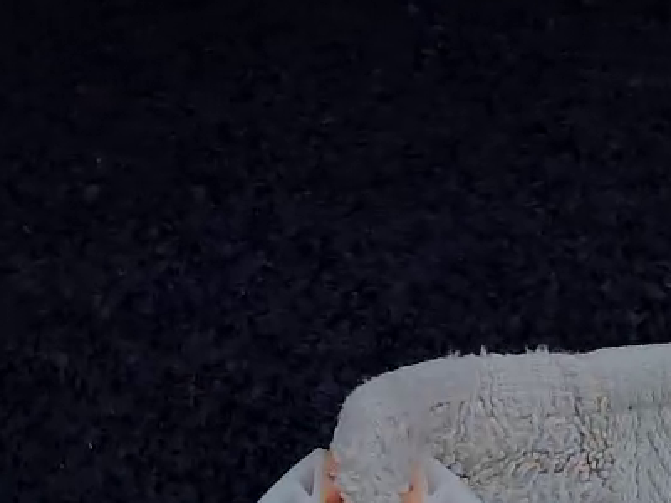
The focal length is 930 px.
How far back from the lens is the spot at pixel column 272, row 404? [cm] Estimated at 12.0 cm.
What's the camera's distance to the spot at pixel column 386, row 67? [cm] 14.4 cm from the camera.
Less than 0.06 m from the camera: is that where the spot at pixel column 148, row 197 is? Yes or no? no
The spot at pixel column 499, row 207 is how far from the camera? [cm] Approximately 13.2 cm.
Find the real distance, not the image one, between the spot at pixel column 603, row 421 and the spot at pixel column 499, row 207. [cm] About 3.4 cm.
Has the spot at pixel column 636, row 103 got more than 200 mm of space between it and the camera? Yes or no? no
